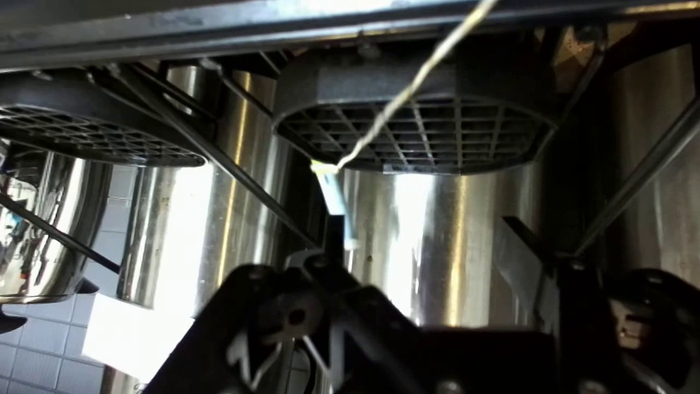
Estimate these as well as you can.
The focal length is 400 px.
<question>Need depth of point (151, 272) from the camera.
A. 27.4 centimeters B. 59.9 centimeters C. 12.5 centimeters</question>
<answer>A. 27.4 centimeters</answer>
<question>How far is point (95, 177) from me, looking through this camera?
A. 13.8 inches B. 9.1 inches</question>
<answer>A. 13.8 inches</answer>
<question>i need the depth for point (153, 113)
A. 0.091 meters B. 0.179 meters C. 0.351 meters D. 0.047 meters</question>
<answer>B. 0.179 meters</answer>
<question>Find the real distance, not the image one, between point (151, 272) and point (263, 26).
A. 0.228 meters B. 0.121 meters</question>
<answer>A. 0.228 meters</answer>
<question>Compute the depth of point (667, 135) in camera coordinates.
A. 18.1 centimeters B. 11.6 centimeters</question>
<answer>B. 11.6 centimeters</answer>
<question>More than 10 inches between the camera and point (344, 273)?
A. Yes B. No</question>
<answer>B. No</answer>
